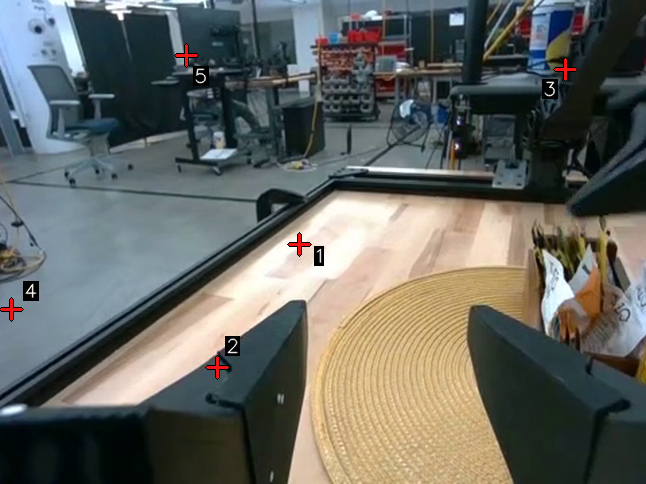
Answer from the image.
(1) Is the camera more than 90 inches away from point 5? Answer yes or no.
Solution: Yes
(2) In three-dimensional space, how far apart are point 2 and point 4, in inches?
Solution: 97.4
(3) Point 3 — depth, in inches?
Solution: 21.3
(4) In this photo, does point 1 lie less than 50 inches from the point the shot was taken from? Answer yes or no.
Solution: Yes
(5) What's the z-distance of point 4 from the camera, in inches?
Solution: 82.1
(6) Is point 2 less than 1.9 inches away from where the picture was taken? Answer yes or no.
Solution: No
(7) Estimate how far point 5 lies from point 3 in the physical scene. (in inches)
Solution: 160.7
